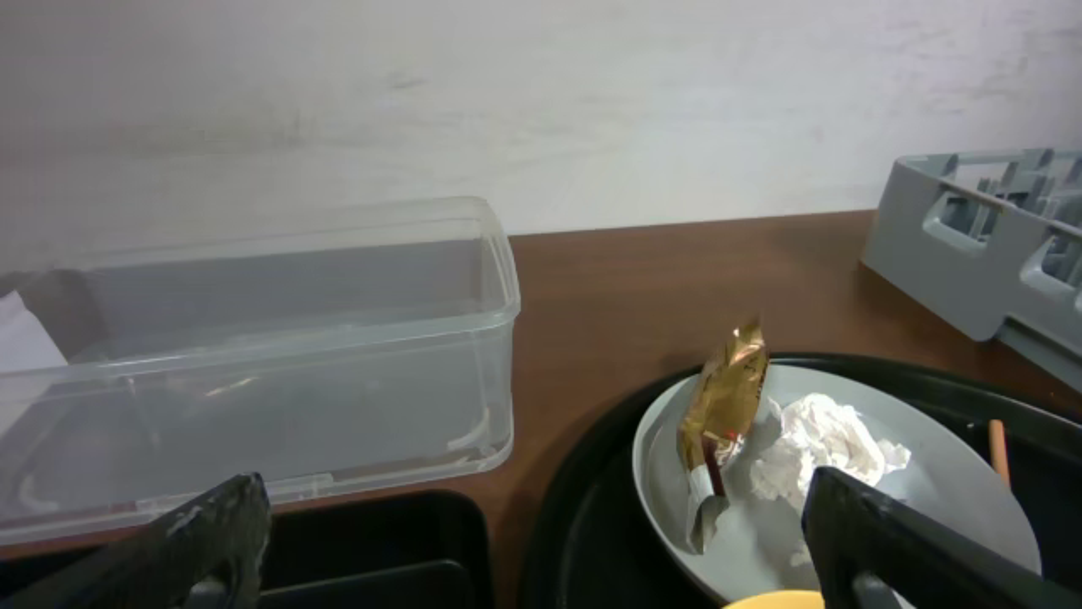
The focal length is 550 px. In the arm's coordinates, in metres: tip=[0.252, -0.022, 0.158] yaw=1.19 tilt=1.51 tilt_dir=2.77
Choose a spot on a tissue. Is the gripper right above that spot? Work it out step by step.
Tissue: pixel (830, 449)
Where the gripper would land: below the image
Gap right in the image: about 0.156 m
Gap up in the image: about 0.156 m
Image right, in the arm's axes = (cos(yaw), sin(yaw)) = (cos(1.19), sin(1.19)) = (0.372, 0.928)
Image up, in the arm's axes = (-sin(yaw), cos(yaw)) = (-0.928, 0.372)
Move = gap right * image right + gap up * image up = 0.156 * (0.372, 0.928) + 0.156 * (-0.928, 0.372) = (-0.087, 0.203) m
New position = tip + move = (0.252, -0.022) + (-0.087, 0.203) = (0.165, 0.181) m
Length of the move = sqrt((-0.087)^2 + 0.203^2) = 0.221 m
Lined up (within 0.02 m)? 0.221 >= 0.02, so no
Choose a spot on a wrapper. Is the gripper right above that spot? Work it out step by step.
Wrapper: pixel (727, 398)
Where the gripper would land: below the image
Gap right in the image: about 0.107 m
Gap up in the image: about 0.188 m
Image right, in the arm's axes = (cos(yaw), sin(yaw)) = (cos(1.19), sin(1.19)) = (0.372, 0.928)
Image up, in the arm's axes = (-sin(yaw), cos(yaw)) = (-0.928, 0.372)
Move = gap right * image right + gap up * image up = 0.107 * (0.372, 0.928) + 0.188 * (-0.928, 0.372) = (-0.135, 0.169) m
New position = tip + move = (0.252, -0.022) + (-0.135, 0.169) = (0.117, 0.147) m
Length of the move = sqrt((-0.135)^2 + 0.169^2) = 0.216 m
Lined up (within 0.02 m)? 0.216 >= 0.02, so no
